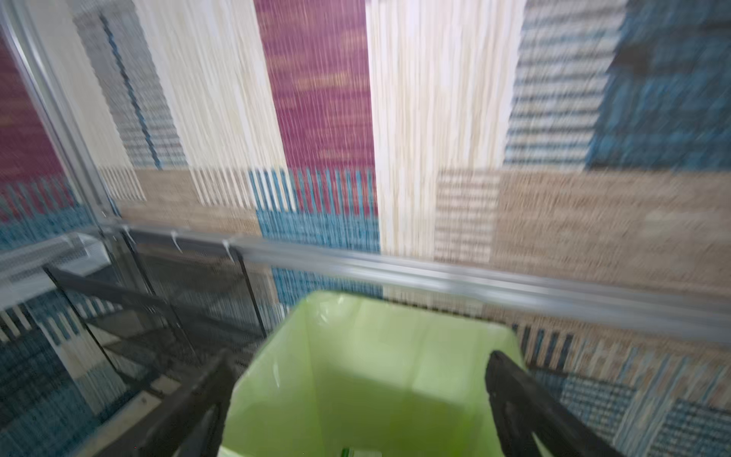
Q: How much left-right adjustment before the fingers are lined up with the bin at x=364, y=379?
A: right by 0.008 metres
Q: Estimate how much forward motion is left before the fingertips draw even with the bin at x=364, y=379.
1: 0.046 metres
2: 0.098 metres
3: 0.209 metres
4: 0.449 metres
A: 3
